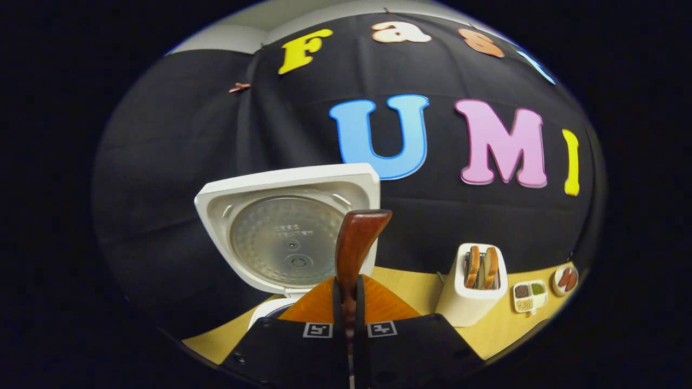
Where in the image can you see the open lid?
(286, 226)

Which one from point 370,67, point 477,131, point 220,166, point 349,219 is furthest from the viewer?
point 220,166

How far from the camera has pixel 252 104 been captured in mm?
532

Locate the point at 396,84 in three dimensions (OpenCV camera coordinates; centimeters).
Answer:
(16.6, -43.8, 44.8)

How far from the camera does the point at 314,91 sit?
51.3cm

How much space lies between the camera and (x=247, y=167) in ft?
2.00

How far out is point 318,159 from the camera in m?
0.59

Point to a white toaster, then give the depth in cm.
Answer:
(476,292), 20.6 cm

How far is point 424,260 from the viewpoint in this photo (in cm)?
57.8

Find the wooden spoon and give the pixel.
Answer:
(354, 248)

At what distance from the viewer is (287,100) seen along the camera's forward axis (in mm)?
527

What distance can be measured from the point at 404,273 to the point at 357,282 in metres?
0.49

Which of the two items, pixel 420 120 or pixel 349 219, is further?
pixel 420 120

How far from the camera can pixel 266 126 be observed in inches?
22.02

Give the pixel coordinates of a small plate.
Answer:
[564, 278]

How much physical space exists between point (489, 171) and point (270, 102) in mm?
829

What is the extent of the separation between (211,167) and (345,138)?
63.0 centimetres

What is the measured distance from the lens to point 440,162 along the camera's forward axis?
0.47 m

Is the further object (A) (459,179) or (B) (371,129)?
(B) (371,129)

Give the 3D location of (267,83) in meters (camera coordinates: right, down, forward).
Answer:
(-0.327, -0.535, 0.503)

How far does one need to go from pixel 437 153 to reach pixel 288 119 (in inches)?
20.88
